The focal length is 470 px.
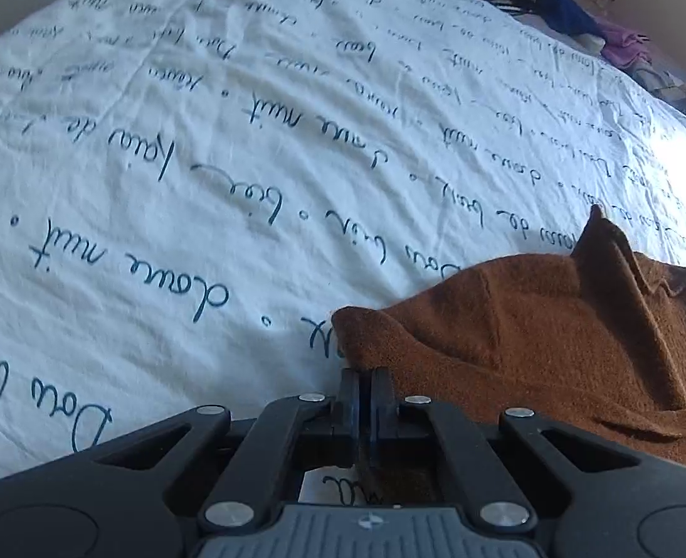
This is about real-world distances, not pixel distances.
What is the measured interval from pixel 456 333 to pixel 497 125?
0.232 m

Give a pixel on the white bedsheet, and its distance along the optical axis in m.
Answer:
(155, 149), 0.227 m

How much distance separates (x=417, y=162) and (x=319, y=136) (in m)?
0.066

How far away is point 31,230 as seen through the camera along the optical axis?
178 mm

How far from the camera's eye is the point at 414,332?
0.210m

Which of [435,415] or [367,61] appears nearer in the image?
[435,415]

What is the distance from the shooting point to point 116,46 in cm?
27.9

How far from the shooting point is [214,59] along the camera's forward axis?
28.3cm

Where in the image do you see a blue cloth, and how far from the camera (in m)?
(563, 8), 0.847 m

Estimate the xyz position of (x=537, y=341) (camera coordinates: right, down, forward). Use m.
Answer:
(0.104, 0.034, 0.234)

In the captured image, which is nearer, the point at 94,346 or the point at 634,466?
the point at 634,466

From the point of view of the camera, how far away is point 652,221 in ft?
1.220

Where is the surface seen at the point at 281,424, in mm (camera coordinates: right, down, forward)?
(-13, 30, 92)

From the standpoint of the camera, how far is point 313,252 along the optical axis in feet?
0.751

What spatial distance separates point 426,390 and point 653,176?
424 millimetres

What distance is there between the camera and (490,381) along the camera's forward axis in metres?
0.204

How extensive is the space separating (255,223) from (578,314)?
19.5 centimetres

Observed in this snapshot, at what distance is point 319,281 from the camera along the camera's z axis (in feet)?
0.725

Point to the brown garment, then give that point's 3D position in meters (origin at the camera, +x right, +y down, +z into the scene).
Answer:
[594, 350], at (0.147, 0.043, 0.245)

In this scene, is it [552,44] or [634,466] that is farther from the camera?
[552,44]
